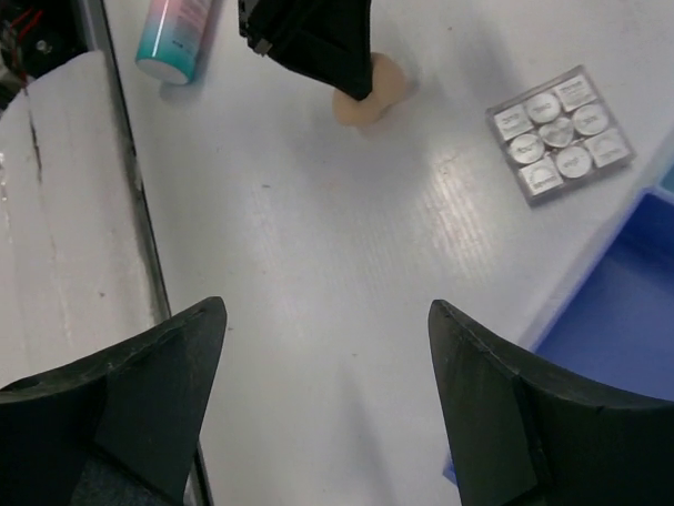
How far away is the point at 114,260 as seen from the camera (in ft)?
1.215

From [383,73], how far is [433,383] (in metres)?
0.206

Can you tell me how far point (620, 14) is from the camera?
282 millimetres

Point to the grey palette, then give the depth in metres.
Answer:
[560,133], 0.272 metres

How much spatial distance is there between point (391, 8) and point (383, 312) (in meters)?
0.232

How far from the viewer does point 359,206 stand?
0.316 metres

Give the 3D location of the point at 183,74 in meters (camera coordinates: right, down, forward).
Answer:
(-0.127, -0.147, 0.359)

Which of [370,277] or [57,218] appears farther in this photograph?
[57,218]

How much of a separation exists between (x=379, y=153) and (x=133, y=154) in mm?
230

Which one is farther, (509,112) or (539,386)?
(509,112)

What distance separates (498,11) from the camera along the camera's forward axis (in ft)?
1.006

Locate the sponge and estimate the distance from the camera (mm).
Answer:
(385,84), 291 mm

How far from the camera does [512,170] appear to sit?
287 millimetres

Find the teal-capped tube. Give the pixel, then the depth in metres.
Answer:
(177, 36), 0.348 metres

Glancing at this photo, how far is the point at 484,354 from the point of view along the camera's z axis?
0.308 feet

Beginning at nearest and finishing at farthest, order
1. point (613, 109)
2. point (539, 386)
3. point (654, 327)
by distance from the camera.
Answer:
point (539, 386) → point (654, 327) → point (613, 109)

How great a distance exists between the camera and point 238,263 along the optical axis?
1.114 feet

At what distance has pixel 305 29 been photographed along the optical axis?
0.237 metres

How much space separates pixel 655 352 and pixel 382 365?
0.161 meters

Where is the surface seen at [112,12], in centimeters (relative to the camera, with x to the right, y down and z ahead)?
(-21.9, -23.5, 42.3)
